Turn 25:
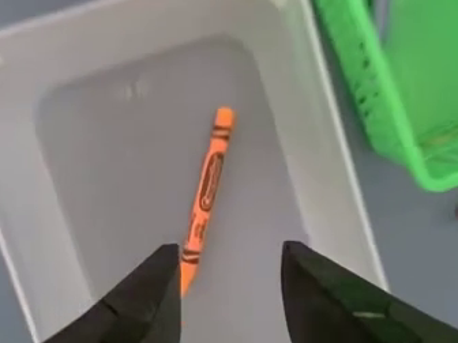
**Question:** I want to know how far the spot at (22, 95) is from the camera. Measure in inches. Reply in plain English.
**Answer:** Looks like 7.9 in.

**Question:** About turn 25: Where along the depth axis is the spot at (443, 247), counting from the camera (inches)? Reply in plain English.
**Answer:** That's 9.1 in.

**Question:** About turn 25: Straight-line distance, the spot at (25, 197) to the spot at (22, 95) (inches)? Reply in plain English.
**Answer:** I get 1.9 in.

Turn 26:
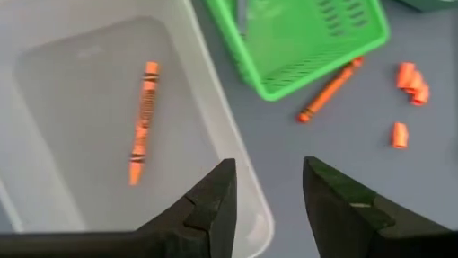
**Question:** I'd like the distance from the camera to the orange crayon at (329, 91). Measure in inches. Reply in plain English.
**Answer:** It's 10.1 in away.

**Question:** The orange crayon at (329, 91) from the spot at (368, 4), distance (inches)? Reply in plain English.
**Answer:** Just about 3.0 in.

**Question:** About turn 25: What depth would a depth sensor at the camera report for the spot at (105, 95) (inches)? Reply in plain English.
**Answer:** Maybe 8.2 in.

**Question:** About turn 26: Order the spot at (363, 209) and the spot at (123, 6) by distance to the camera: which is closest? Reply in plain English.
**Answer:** The spot at (363, 209).

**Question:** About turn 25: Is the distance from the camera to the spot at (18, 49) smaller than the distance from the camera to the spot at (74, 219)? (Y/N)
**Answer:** Y

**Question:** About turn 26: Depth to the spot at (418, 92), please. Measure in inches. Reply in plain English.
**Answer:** Maybe 10.9 in.

